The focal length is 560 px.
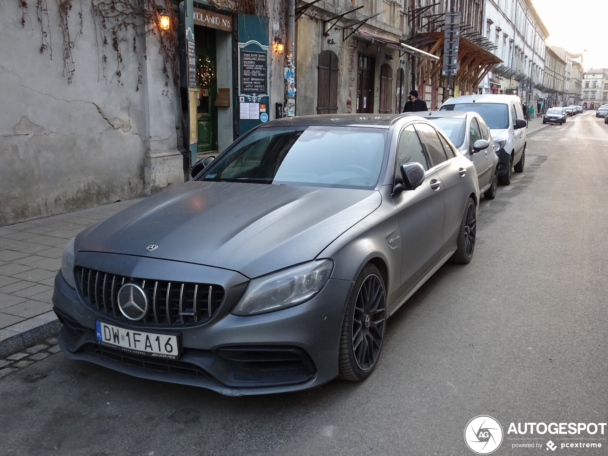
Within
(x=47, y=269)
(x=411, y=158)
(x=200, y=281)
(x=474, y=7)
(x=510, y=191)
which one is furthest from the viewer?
(x=474, y=7)

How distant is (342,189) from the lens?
152 inches

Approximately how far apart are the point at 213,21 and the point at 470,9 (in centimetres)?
2905

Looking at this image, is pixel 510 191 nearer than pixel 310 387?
No

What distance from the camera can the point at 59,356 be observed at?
3.80m

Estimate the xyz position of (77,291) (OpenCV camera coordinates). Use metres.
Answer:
(-1.29, 0.36, 3.19)

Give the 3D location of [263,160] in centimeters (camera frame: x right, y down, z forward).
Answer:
(-32, -54, 444)

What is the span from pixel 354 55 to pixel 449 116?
1029 cm

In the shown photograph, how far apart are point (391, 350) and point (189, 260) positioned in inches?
64.9

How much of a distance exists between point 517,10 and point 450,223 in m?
58.2

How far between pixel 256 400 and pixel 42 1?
6.64m

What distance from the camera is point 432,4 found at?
21953 millimetres

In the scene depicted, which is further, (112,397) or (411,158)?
(411,158)

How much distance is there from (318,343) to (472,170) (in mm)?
3642

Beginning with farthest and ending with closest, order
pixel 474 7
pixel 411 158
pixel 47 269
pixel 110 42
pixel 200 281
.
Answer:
1. pixel 474 7
2. pixel 110 42
3. pixel 47 269
4. pixel 411 158
5. pixel 200 281

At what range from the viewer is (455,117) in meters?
8.46

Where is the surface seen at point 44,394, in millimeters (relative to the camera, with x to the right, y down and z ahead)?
(-1505, 969, 3254)

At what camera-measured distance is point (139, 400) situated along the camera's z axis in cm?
316

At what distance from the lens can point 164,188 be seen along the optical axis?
31.4 feet

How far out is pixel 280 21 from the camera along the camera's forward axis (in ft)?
43.1

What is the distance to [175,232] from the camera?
10.5ft

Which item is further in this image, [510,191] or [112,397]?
[510,191]

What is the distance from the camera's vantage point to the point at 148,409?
121 inches
